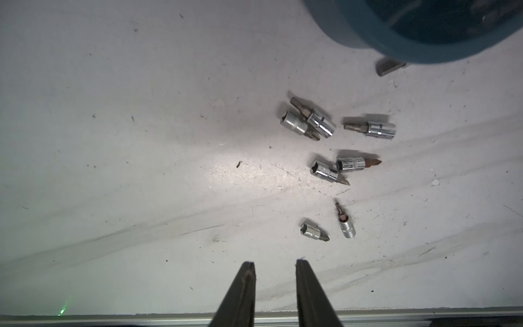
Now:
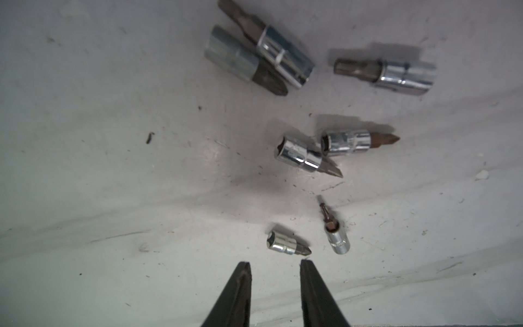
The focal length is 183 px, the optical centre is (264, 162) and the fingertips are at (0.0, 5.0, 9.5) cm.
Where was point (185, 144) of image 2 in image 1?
[258, 167]
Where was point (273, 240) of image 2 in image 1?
[305, 229]
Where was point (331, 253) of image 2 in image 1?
[342, 240]
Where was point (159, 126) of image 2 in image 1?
[245, 157]
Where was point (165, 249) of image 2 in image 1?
[230, 239]
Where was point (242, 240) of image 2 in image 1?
[282, 231]
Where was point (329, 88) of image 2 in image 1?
[341, 136]
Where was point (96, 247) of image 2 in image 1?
[185, 238]
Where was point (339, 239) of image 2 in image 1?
[348, 227]
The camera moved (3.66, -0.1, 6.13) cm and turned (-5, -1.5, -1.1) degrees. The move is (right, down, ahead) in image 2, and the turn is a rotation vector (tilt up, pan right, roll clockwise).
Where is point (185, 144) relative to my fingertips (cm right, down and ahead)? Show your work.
Same point in image 1: (258, 167)
Lens distortion: small
Corrected for the turn = (258, 167) rotated by (5, 1.5, 1.1) degrees = (263, 151)
Parallax in x = 263 - 185 = 78 px
Pixels from centre = 263 - 264 = -1 px
Depth = (focal length * move right - pixels from centre * move ahead) / parallax = (183 * 3.66 - (-1) * 6.13) / 78 = (669.78 - (-6.13)) / 78 = 675.91 / 78 = 8.7 cm
Right of the camera = (x - centre x) * depth / focal length = (185 - 264) * 8.7 / 183 = -3.8 cm
Down from the camera = (y - centre y) * depth / focal length = (144 - 162) * 8.7 / 183 = -0.9 cm
From the fingertips = (right, down, depth) - fingertips = (-3.8, -0.9, 8.7) - (0.0, 5.0, 9.5) = (-3.8, -5.9, -0.8) cm
Between the fingers? no
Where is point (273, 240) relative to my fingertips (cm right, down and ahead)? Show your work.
Same point in image 1: (305, 229)
Lens distortion: small
Corrected for the turn = (305, 229) rotated by (5, 1.5, 1.1) degrees = (308, 213)
Parallax in x = 308 - 273 = 35 px
Pixels from centre = 308 - 264 = 44 px
Depth = (focal length * move right - pixels from centre * move ahead) / parallax = (183 * 3.66 - 44 * 6.13) / 35 = (669.78 - 269.72) / 35 = 400.06 / 35 = 11.4 cm
Right of the camera: about 0.5 cm
Down from the camera: about 4.6 cm
From the fingertips = (right, down, depth) - fingertips = (0.5, 4.6, 11.4) - (0.0, 5.0, 9.5) = (0.5, -0.4, 1.9) cm
Between the fingers? no
